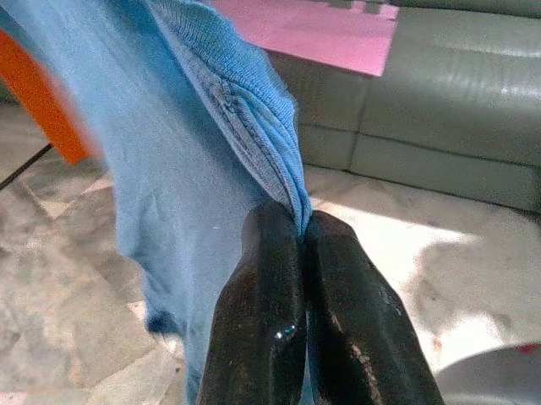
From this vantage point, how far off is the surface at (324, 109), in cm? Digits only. 87.3
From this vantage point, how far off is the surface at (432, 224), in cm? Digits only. 99.8
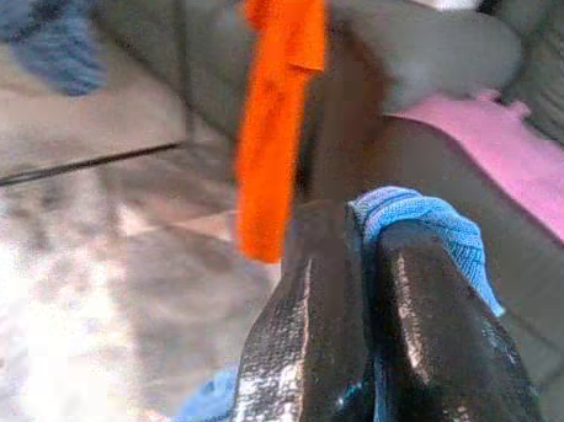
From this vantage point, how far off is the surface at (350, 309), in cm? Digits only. 6.5
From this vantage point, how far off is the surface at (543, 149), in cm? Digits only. 101.3
